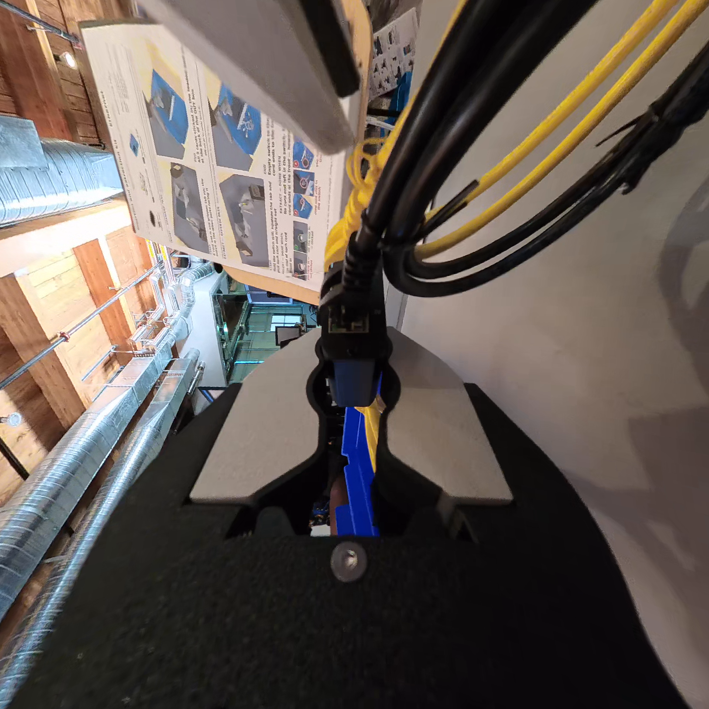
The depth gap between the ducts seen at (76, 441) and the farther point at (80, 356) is 0.719 metres.
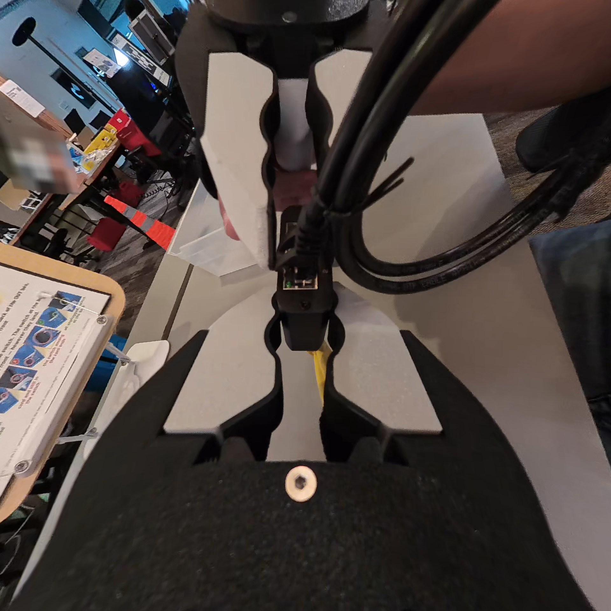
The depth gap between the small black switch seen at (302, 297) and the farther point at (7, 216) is 4.170 metres.
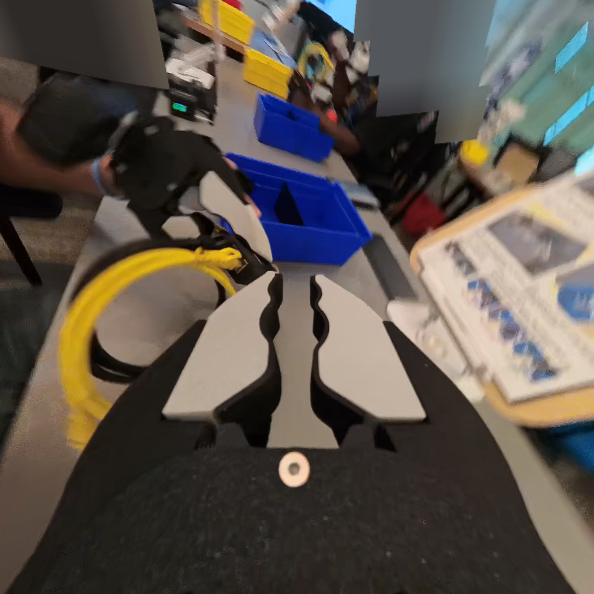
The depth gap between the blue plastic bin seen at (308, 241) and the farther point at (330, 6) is 2.250 metres.
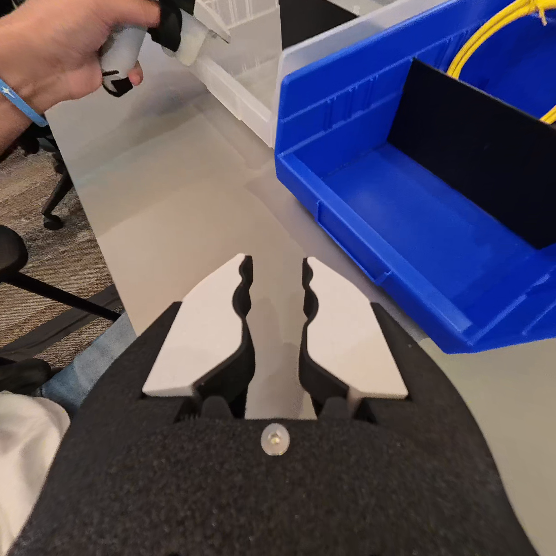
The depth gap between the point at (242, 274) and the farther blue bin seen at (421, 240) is 0.108 metres.
